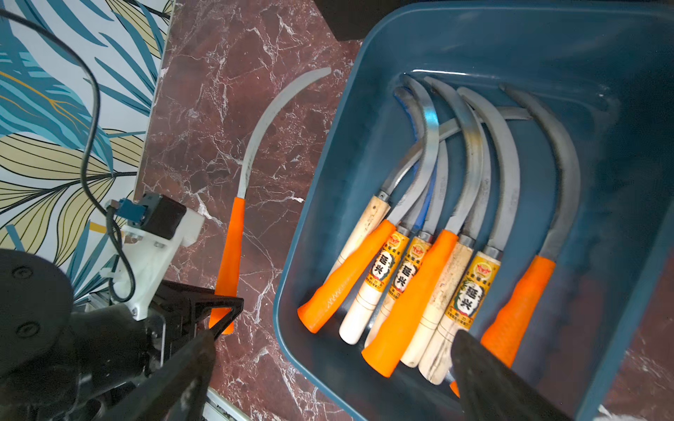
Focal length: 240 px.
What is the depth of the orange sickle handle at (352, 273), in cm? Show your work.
True size ≈ 14.4 cm
Opposite edges: (304, 324), (395, 228)
Size in pixels = √((395 - 304)² + (324 - 228)²) = 132 px
Distance from the camera = focal length · true size / size in pixels = 240 · 14.4 / 132 = 26.2 cm
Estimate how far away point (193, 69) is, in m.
0.471
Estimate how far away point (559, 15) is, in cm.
17.9
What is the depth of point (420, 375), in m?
0.251
